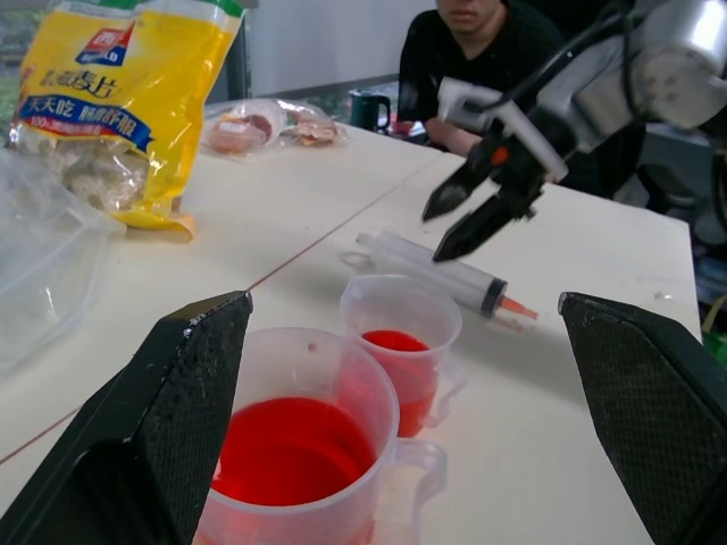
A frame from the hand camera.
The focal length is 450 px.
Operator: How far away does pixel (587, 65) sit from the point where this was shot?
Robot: 28.9 cm
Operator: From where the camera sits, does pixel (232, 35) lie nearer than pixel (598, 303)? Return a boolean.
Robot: false
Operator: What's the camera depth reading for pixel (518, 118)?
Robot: 29.6 cm
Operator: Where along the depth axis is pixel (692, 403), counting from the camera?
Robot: 6.1 cm
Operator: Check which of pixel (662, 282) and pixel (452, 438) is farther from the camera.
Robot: pixel (662, 282)
